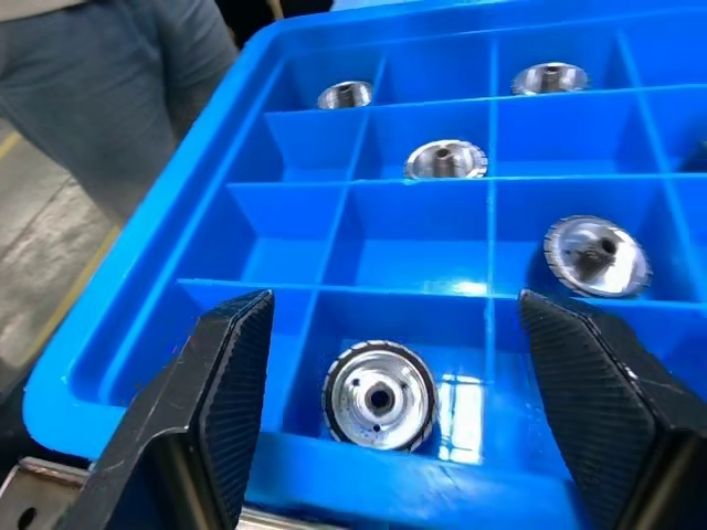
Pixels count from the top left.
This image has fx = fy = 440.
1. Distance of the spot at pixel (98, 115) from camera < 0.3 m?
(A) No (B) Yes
(A)
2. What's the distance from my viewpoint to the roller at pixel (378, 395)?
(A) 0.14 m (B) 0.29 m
(A)
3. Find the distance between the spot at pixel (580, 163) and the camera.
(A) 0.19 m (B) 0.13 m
(A)
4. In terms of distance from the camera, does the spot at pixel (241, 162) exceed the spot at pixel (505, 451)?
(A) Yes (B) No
(A)
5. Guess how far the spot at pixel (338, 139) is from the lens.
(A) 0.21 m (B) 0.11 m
(A)
